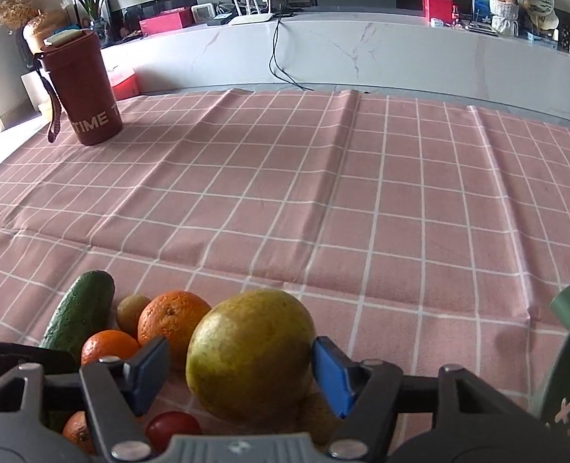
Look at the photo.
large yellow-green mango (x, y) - <251, 357>
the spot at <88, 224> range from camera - 0.313 m.
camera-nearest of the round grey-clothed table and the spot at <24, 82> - Not in view.
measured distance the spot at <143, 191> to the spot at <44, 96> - 2.285 m.
